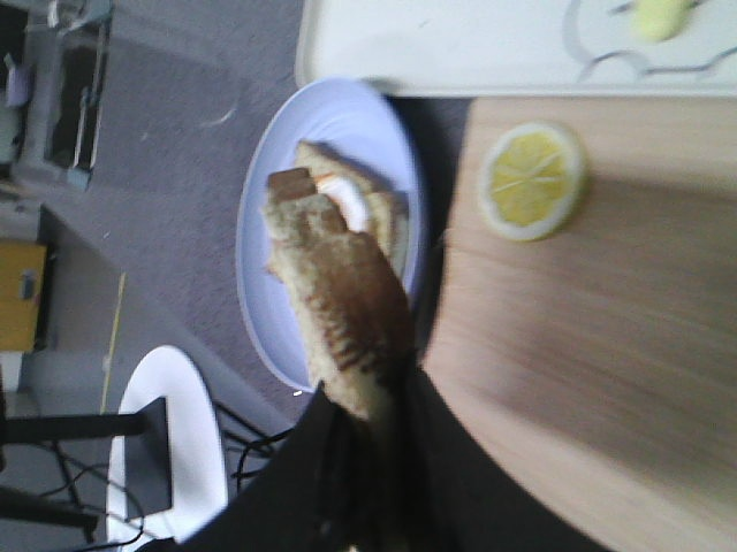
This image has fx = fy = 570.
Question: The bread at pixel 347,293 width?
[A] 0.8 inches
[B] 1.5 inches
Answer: [A] 0.8 inches

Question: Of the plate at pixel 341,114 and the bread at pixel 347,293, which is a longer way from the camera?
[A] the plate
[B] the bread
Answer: [A] the plate

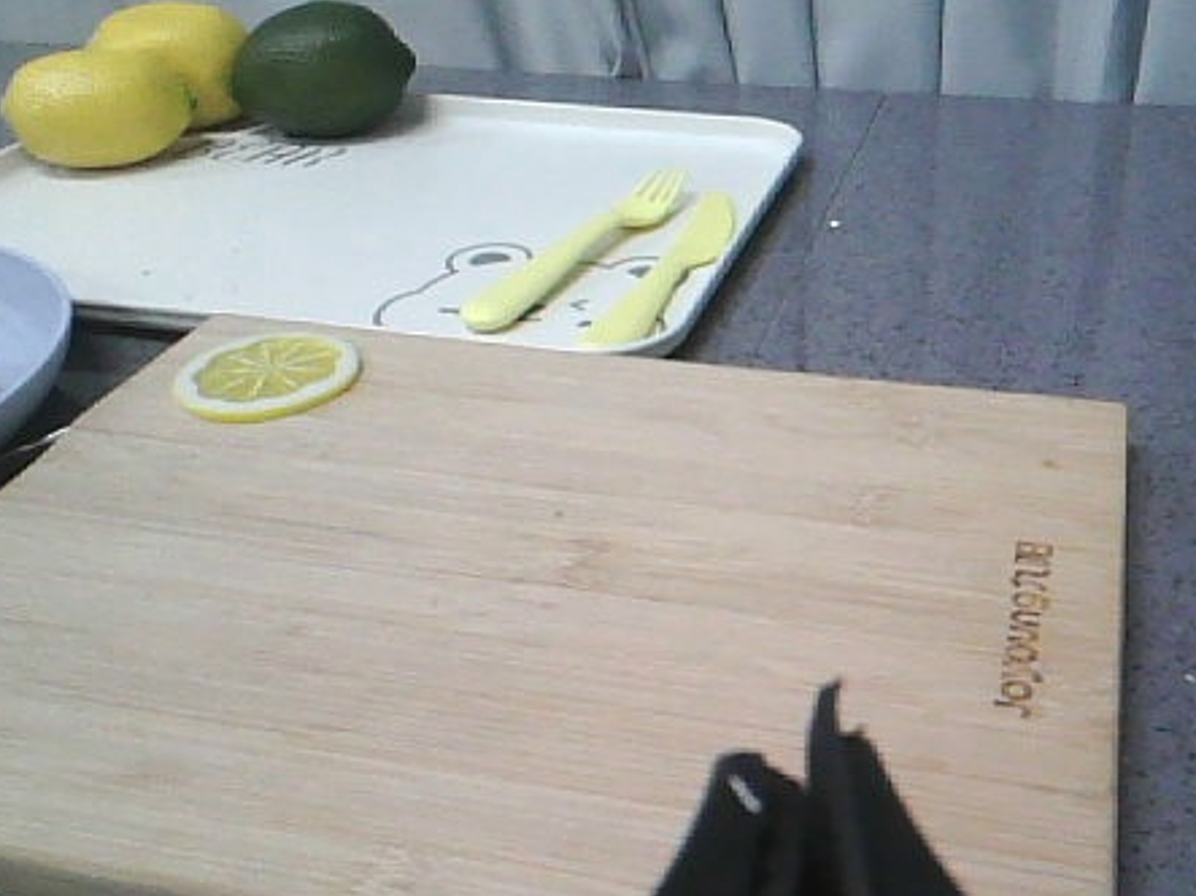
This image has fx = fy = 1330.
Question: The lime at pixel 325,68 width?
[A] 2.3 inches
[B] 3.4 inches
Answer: [B] 3.4 inches

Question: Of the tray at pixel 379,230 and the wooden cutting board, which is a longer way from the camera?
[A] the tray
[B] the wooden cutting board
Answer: [A] the tray

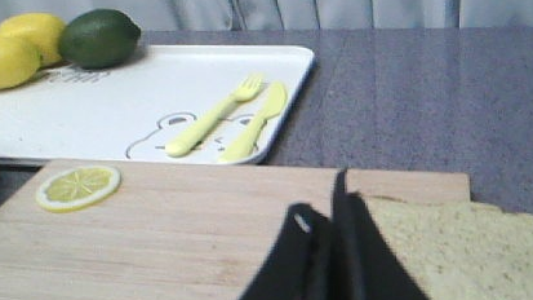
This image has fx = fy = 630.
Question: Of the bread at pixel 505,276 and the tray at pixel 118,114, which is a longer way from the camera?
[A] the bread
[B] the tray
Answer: [B] the tray

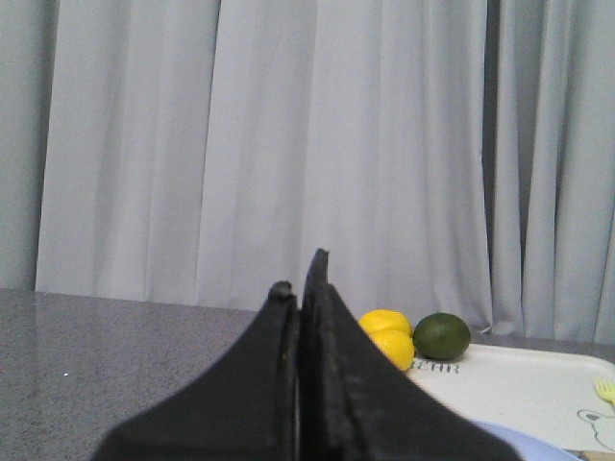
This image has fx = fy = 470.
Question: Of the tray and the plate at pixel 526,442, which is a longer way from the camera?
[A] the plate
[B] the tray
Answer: [B] the tray

